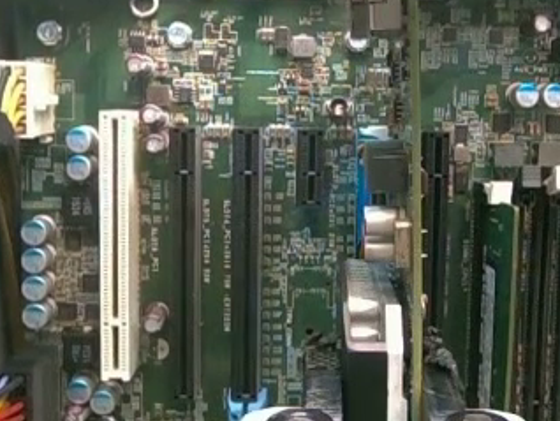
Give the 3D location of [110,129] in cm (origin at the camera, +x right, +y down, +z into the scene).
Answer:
(-5.3, -2.6, 22.1)

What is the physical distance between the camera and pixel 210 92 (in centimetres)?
22.9

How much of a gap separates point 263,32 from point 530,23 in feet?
0.292

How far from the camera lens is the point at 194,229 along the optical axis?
23.4cm

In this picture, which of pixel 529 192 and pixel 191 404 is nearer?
pixel 529 192

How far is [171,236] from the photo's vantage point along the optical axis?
23.6 centimetres

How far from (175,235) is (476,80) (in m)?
0.113

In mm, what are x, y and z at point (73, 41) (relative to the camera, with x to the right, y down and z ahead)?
(-67, -55, 228)

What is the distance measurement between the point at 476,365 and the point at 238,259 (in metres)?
0.088

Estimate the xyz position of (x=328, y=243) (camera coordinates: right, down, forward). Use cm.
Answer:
(1.7, 1.1, 23.6)

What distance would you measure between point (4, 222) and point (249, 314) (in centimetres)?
8.4

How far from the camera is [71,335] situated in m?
0.240

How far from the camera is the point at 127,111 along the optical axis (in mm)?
220

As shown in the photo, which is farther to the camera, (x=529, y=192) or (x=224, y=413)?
(x=224, y=413)

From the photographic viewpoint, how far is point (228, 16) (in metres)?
0.226

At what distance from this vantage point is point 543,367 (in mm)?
237

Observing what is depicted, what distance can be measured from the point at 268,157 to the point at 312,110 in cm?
2.2

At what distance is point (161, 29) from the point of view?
227 millimetres

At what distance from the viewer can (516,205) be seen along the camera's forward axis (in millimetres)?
220

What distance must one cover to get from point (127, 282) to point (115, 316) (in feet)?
0.037
